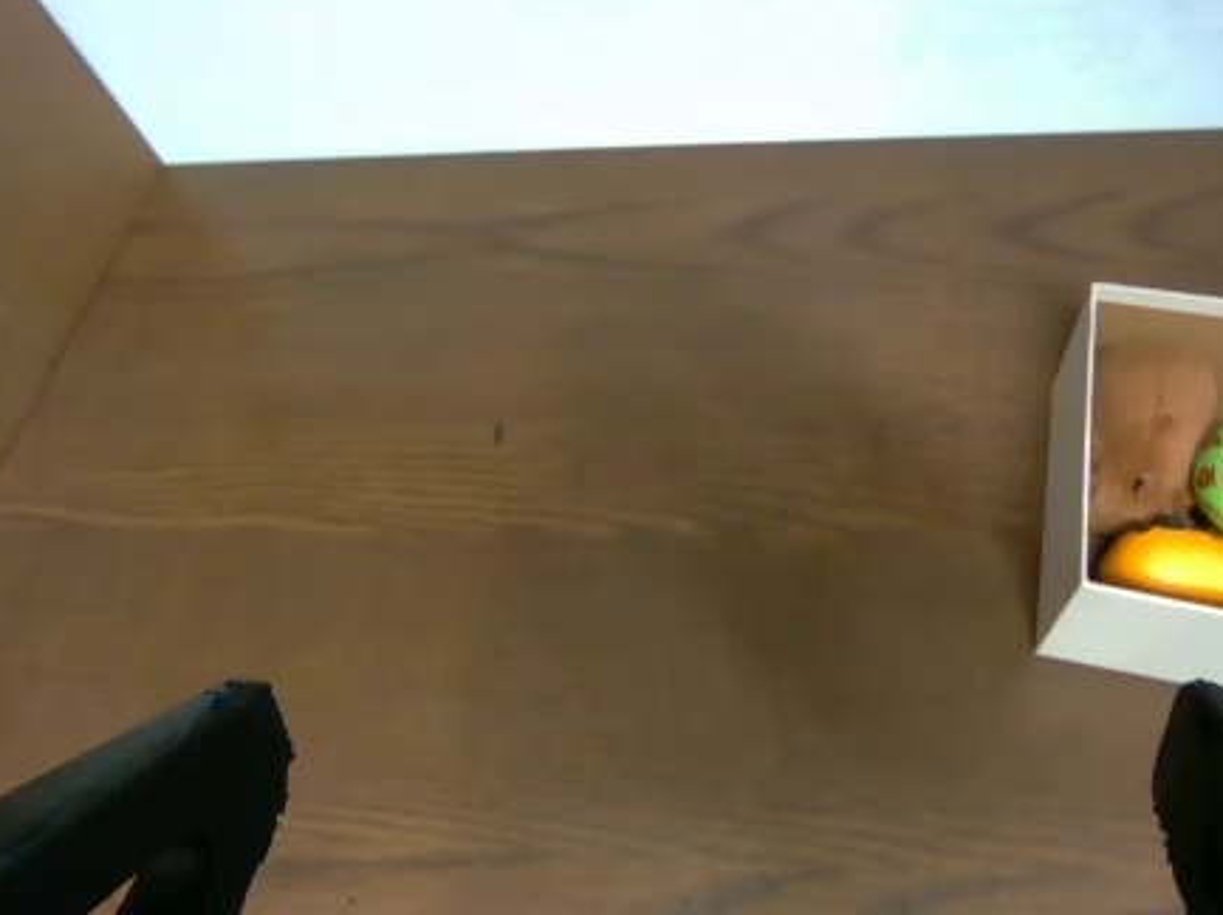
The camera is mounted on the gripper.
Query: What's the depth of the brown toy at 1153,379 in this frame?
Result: Around 19.3 in
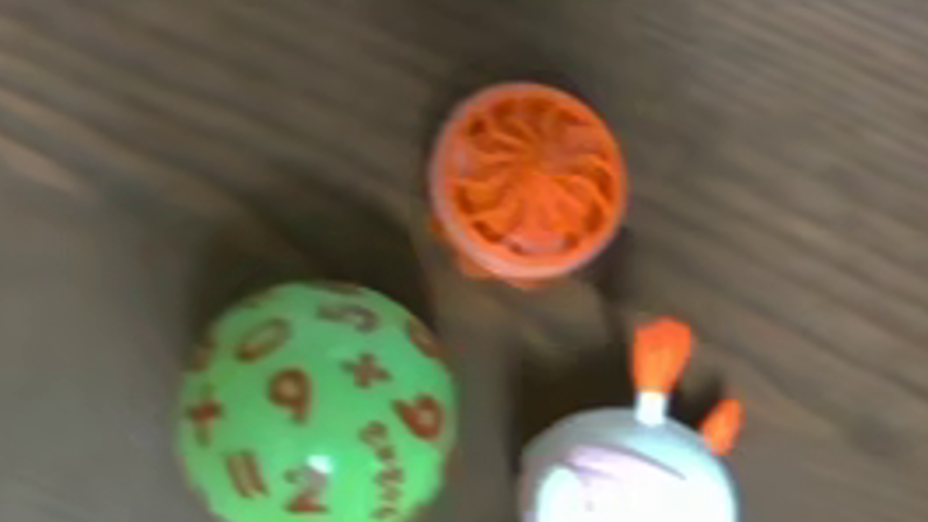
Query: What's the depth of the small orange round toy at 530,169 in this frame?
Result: Around 11.7 in
